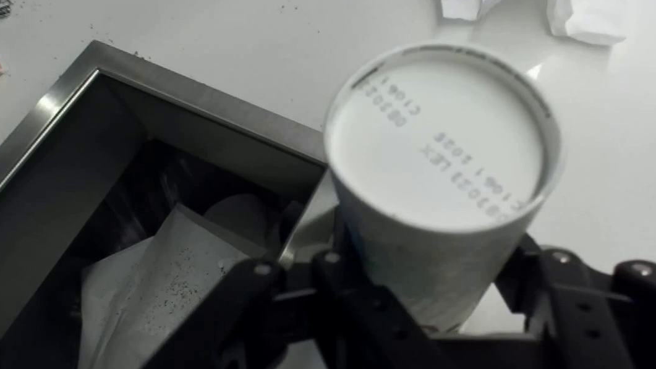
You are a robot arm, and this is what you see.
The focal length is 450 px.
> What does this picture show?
A black gripper holds a pale paper cup upside down beside a metal-rimmed bin with crumpled white paper in it, on a white surface.
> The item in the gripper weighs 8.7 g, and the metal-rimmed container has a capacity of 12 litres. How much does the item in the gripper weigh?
8.7 g
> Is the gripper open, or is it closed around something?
The gripper is closed around an object.
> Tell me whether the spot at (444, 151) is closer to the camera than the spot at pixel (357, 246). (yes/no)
Yes.
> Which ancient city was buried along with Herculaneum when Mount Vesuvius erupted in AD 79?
Pompeii was buried by the eruption.
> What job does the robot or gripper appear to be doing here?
It seems to be clearing up rubbish by putting it into a bin.
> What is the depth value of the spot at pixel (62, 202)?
Approximately 28.5 cm.
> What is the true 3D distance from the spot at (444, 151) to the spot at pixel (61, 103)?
Approximately 24.4 cm.
